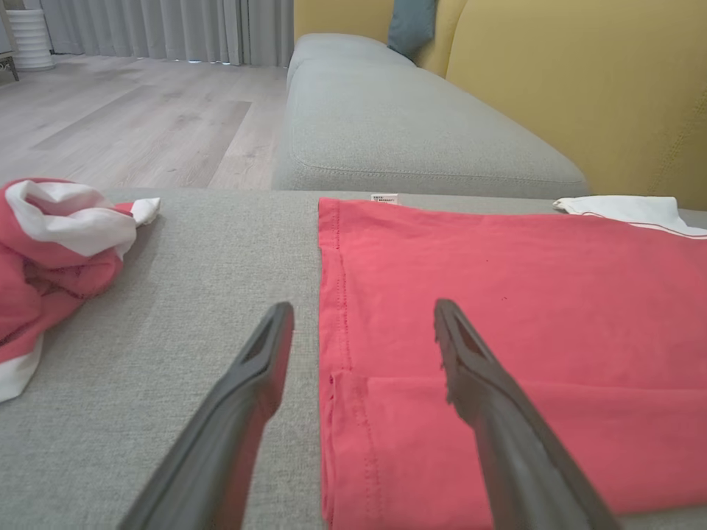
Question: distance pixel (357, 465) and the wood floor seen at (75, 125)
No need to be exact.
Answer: 2057 mm.

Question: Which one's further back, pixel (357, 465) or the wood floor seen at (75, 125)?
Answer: The wood floor seen at (75, 125).

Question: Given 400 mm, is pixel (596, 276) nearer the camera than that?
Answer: Yes.

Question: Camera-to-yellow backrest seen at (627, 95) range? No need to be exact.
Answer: 616 mm.

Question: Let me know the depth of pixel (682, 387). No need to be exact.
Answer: 192 mm.

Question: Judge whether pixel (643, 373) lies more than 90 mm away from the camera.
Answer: Yes.

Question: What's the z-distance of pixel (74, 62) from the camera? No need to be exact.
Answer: 2815 mm.

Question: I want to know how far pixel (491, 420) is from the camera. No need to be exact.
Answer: 67 mm.

